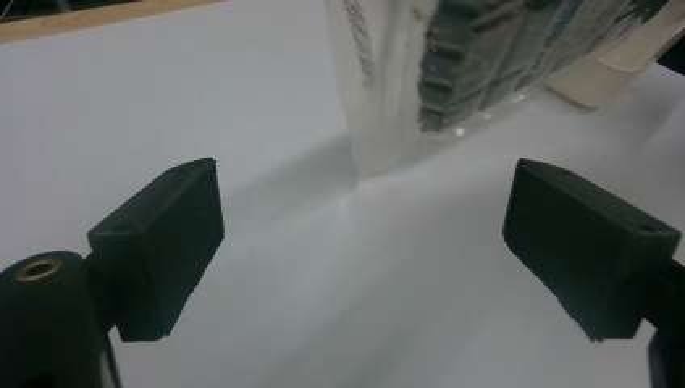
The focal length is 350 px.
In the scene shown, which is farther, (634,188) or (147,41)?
(147,41)

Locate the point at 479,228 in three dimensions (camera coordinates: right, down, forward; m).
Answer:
(0.097, 0.024, 0.247)

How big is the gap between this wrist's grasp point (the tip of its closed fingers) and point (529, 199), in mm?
47

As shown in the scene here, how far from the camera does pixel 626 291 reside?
66 millimetres

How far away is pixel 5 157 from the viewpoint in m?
0.224

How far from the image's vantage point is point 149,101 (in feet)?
0.908

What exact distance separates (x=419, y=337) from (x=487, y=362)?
39 mm

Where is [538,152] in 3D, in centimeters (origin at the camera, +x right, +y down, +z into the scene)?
(17.6, -3.8, 31.3)

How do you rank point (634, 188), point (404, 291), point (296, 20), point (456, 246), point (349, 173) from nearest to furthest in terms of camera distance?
point (404, 291) → point (456, 246) → point (349, 173) → point (634, 188) → point (296, 20)

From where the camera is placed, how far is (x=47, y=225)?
199mm

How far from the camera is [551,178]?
8.1cm

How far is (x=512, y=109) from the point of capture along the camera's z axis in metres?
0.350

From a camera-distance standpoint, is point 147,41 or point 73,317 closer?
point 73,317

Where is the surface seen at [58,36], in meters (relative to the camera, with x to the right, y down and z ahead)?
(-0.254, -0.142, 0.311)

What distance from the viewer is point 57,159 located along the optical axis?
22.9cm

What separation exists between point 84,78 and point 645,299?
36.2cm

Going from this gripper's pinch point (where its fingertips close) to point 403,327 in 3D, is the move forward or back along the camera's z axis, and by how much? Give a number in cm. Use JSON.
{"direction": "forward", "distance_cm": 8.6}

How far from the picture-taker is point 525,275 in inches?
9.01

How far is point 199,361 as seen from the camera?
16.7 cm

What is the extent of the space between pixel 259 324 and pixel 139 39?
29.7 centimetres

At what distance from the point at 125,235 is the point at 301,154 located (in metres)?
0.207

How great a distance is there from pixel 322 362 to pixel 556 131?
0.308 metres

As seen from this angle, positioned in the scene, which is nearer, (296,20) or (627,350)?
(627,350)

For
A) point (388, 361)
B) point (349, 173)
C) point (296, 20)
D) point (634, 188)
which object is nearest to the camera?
point (388, 361)

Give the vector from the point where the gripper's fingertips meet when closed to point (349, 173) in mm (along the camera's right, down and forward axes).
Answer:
(1, -11, 153)

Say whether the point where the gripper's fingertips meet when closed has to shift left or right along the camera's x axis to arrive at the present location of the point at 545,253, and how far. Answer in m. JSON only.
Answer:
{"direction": "right", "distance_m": 0.043}

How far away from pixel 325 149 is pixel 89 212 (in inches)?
6.27
